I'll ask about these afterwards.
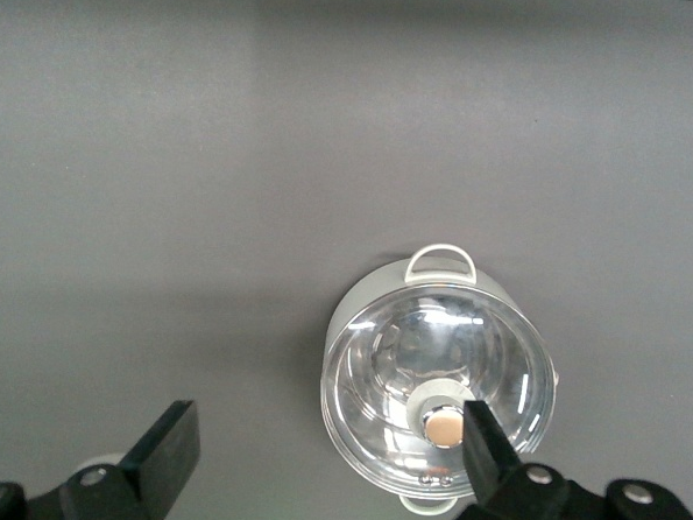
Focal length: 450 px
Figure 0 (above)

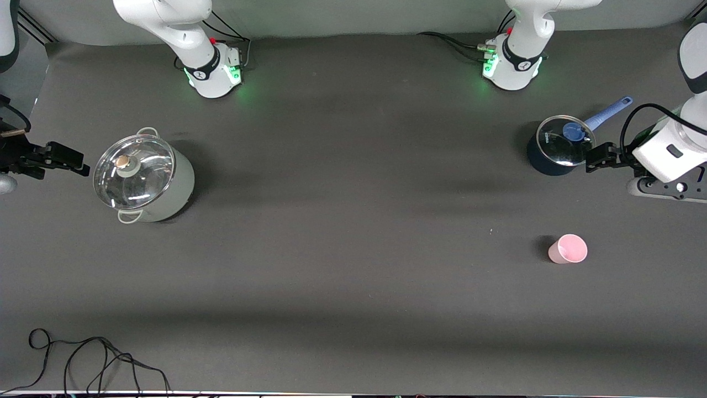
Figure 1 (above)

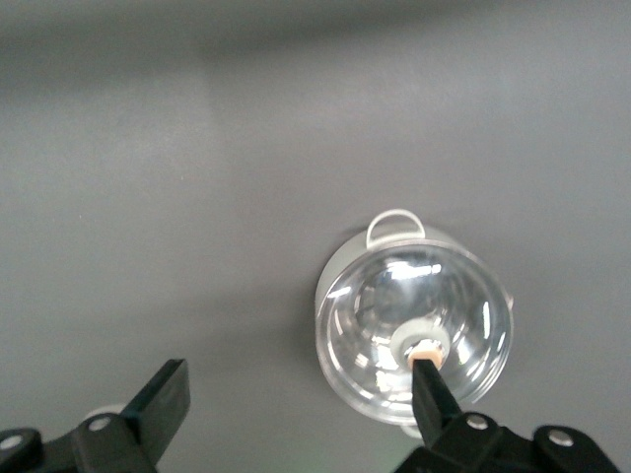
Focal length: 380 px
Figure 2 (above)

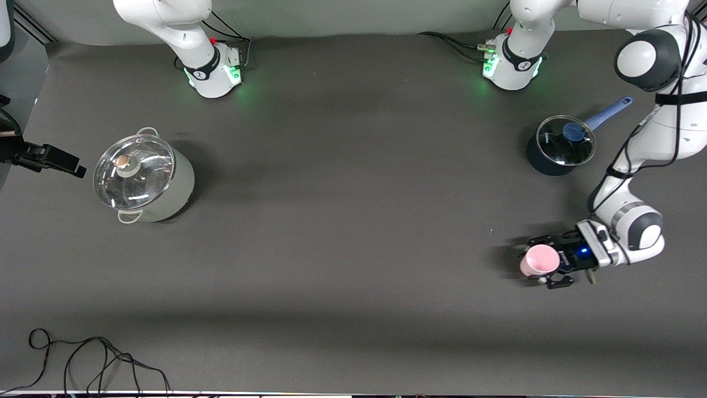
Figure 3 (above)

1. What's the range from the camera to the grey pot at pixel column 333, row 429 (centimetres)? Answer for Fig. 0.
Maybe 46.9 centimeters.
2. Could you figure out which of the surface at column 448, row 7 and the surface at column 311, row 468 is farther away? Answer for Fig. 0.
Looks like the surface at column 311, row 468.
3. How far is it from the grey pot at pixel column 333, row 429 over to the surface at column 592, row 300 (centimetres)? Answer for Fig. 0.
They're about 36.5 centimeters apart.
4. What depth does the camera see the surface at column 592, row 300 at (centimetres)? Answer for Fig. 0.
57.0 centimeters.
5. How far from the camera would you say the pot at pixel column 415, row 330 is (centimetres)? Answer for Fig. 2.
About 42.5 centimeters from the camera.
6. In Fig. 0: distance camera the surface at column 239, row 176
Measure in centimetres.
I'd estimate 55.5 centimeters.
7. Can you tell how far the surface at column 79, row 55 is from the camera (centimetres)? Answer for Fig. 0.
I'd say 53.3 centimeters.
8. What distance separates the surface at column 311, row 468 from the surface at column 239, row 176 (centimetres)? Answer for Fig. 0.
About 41.2 centimeters apart.
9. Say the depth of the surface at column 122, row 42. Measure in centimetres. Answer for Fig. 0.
Looks like 52.8 centimeters.
